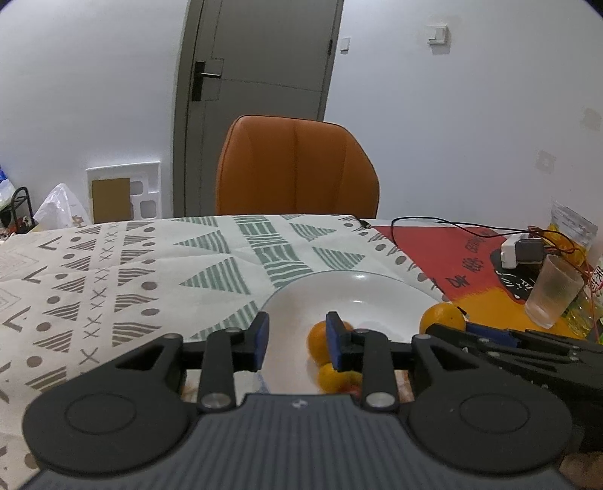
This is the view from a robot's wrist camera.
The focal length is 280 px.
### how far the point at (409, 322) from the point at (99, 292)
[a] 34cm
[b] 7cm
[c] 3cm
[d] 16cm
[a]

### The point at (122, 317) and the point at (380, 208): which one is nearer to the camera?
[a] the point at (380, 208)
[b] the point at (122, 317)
[b]

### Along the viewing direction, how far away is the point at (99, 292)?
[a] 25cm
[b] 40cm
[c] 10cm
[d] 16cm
[a]

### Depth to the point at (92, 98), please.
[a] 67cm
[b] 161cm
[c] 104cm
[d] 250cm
[c]

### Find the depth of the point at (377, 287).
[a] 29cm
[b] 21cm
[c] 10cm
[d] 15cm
[a]

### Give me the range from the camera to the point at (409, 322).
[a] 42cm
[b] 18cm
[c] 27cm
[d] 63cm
[c]

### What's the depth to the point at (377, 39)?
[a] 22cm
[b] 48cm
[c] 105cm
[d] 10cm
[c]

